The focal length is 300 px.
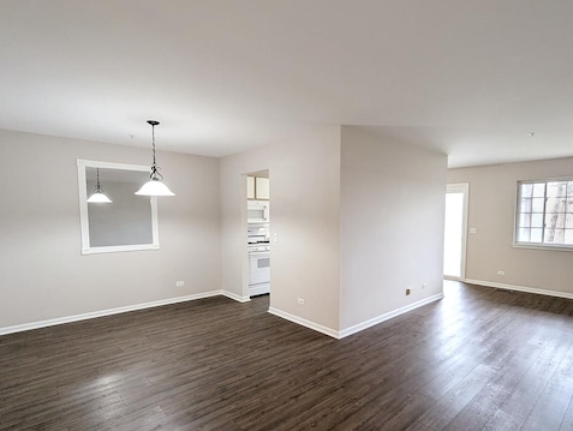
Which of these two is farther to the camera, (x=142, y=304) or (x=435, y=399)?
(x=142, y=304)

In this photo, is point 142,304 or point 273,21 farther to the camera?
point 142,304

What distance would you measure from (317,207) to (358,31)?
7.88ft

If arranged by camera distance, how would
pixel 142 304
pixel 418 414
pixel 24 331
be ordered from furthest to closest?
pixel 142 304
pixel 24 331
pixel 418 414

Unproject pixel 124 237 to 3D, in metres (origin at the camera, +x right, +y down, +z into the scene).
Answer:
(-2.66, 0.39, 5.46)

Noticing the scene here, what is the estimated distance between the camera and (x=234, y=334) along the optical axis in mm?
4138

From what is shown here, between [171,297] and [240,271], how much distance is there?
1330mm

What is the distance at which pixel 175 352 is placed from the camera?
368cm

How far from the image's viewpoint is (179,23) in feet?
6.41

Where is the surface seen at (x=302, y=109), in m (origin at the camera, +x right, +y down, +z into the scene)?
(0.20, -1.12, 3.33)

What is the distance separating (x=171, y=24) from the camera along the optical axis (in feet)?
6.46

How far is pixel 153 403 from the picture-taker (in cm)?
268

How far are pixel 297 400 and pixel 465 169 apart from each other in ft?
21.3

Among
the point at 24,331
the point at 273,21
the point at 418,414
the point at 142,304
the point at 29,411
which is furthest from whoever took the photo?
the point at 142,304

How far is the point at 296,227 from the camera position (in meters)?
4.45

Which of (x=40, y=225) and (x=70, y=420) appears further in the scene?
(x=40, y=225)

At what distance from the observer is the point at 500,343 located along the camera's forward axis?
341cm

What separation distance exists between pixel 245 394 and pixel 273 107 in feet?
9.28

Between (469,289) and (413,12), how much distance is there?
601 cm

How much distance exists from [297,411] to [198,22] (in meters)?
2.86

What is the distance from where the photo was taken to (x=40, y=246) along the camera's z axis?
4.77 metres

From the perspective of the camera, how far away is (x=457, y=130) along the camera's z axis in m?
3.83

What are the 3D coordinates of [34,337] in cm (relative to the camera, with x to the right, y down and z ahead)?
(-327, 164, 435)
